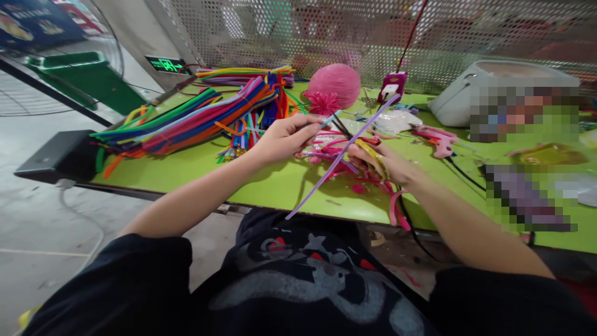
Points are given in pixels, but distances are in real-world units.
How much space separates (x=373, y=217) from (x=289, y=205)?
14.5cm

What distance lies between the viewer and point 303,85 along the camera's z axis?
0.524 meters

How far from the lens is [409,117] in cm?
39.9

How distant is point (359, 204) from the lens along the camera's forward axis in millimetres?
262

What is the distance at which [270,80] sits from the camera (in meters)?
0.448

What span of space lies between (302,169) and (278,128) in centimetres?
13.0

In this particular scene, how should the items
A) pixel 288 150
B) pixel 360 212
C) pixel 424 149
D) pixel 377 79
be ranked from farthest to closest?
pixel 377 79, pixel 424 149, pixel 360 212, pixel 288 150

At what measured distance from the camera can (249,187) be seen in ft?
0.907

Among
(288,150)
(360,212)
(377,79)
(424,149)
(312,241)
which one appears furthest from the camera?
(377,79)

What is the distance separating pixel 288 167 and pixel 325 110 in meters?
0.252

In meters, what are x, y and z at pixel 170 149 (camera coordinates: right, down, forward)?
(-0.271, -0.054, 0.302)

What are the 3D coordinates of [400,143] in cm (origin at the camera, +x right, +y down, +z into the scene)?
(25.3, -8.7, 37.4)

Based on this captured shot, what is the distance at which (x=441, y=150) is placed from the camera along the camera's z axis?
345 mm

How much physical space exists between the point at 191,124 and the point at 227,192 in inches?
8.64

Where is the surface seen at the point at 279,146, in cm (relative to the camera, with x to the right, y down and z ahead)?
(-3.1, -4.3, 20.3)

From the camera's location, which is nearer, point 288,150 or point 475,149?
point 288,150

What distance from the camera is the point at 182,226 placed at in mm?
205

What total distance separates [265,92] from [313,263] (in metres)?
0.438

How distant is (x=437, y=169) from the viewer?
33.1 centimetres

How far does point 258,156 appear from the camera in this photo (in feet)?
0.679

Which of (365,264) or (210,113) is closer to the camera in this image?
(365,264)

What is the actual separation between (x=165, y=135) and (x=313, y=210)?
34.4 cm

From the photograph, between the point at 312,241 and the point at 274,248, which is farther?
the point at 312,241
